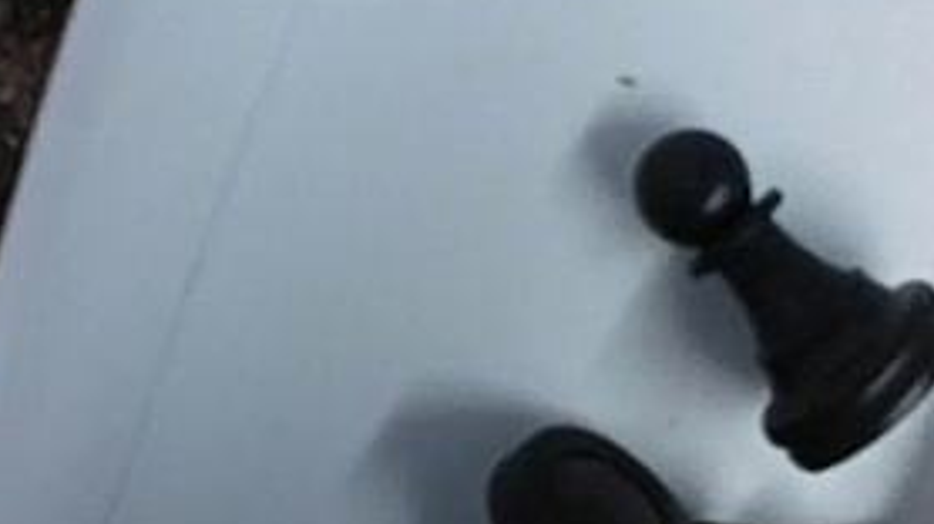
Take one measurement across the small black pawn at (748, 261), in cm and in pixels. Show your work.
True size ≈ 2.4 cm
Opposite edges: (643, 156), (902, 415)
Apparent size = √((902 − 643)² + (415 − 156)²) = 366 px
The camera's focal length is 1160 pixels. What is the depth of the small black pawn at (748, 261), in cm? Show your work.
Depth = focal length × true size / apparent size = 1160 × 2.4 / 366 = 7.6 cm
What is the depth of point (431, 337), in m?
0.08
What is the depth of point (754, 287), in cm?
7.5
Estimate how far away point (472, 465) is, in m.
0.09
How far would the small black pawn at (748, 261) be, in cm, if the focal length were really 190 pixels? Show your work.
Depth = focal length × true size / apparent size = 190 × 2.4 / 366 = 1.2 cm
